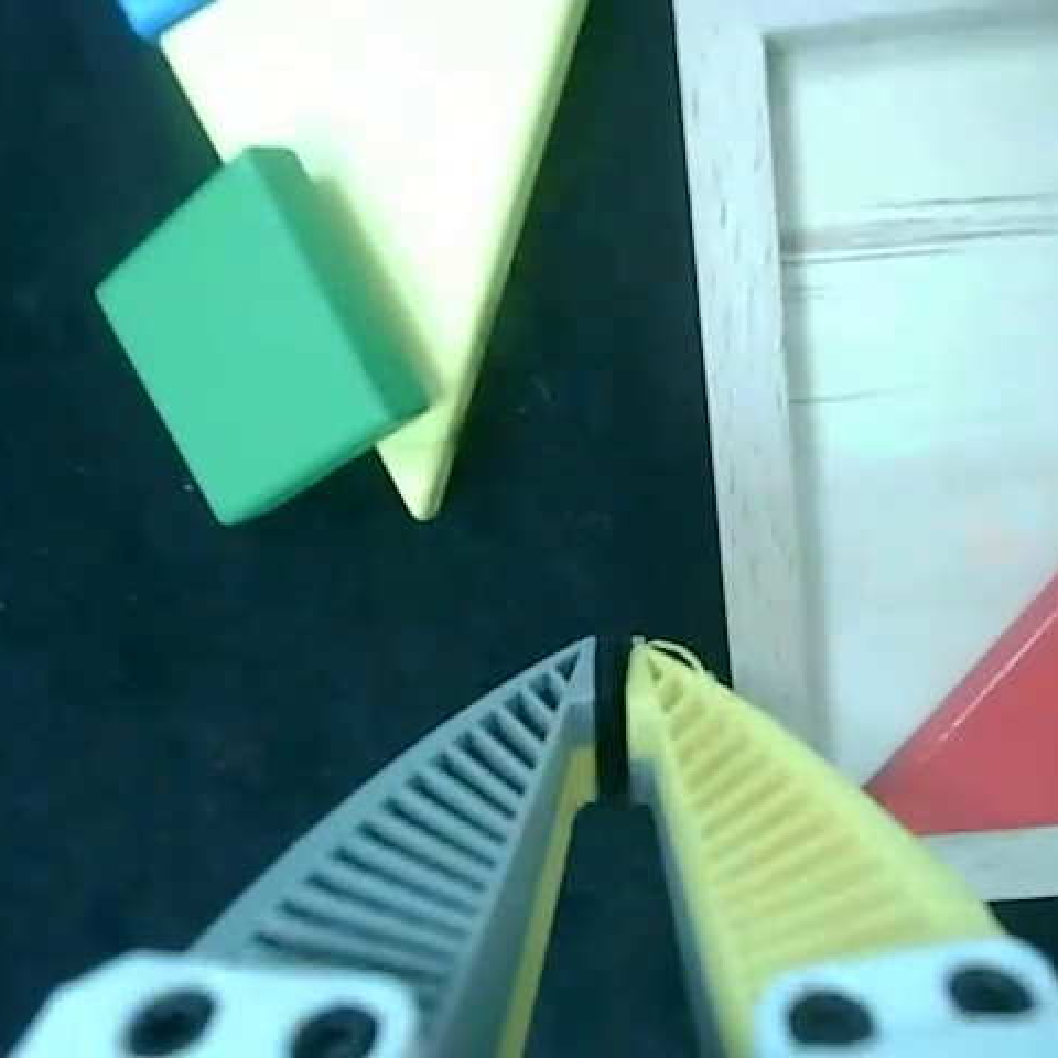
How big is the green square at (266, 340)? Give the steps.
Actual size ≈ 3.5 cm
Edges: (184, 204), (342, 467)
Size in the image = √((342 − 184)² + (467 − 204)²) = 307 px
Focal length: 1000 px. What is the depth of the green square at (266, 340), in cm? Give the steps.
Depth = focal length × actual size ÷ size in the image = 1000 × 3.5 ÷ 307 = 11.4 cm
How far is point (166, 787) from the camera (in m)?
0.14
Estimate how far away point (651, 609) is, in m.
0.14
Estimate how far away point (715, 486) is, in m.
0.13
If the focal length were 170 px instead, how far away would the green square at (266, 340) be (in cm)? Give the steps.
Depth = focal length × actual size ÷ size in the image = 170 × 3.5 ÷ 307 = 1.9 cm
